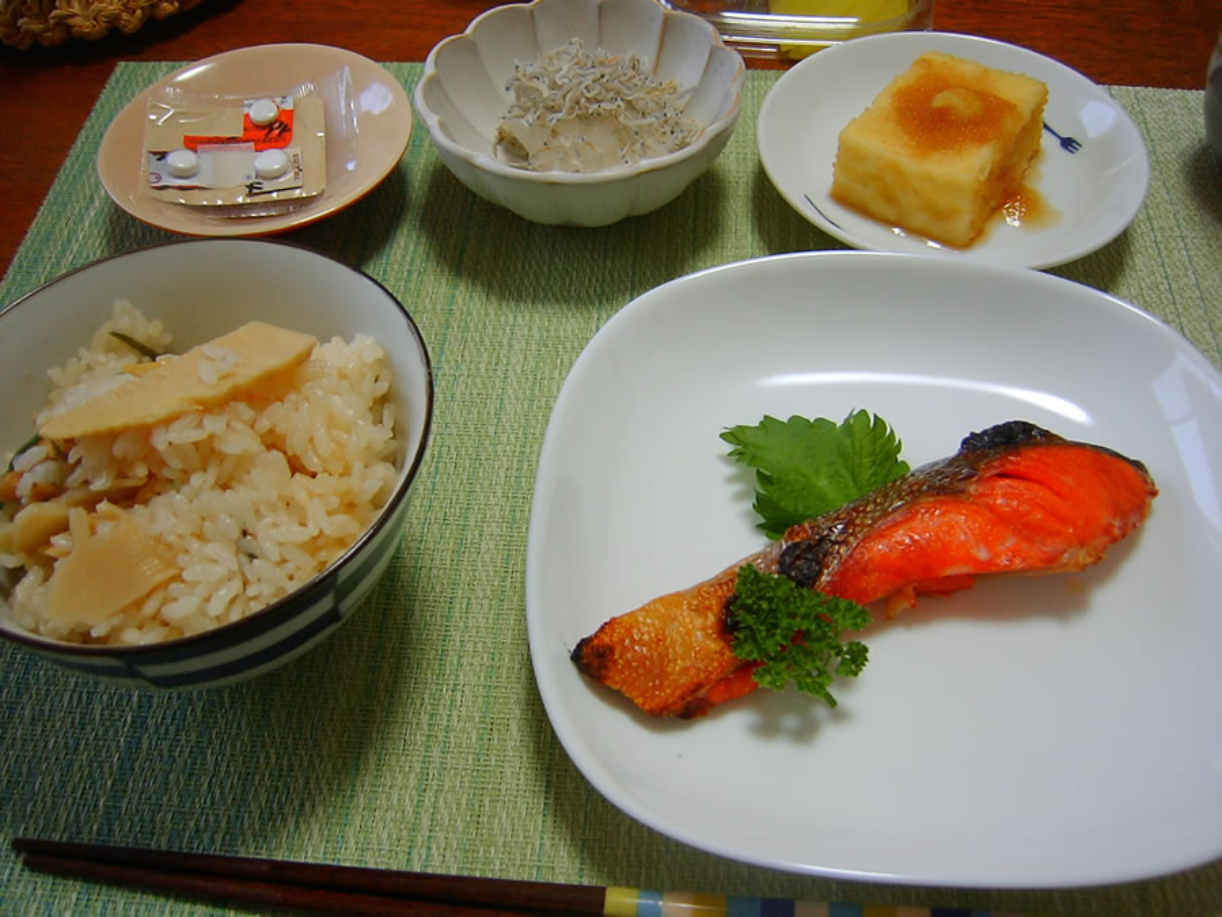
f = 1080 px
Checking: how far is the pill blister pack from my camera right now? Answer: 0.404 meters
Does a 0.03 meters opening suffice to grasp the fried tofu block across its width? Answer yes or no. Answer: no
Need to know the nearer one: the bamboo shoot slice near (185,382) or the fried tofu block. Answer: the bamboo shoot slice
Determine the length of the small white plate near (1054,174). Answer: 0.148 meters
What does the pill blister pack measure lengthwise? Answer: 0.080 meters
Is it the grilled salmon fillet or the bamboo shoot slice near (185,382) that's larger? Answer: the grilled salmon fillet
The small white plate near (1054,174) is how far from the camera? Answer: 0.403 meters
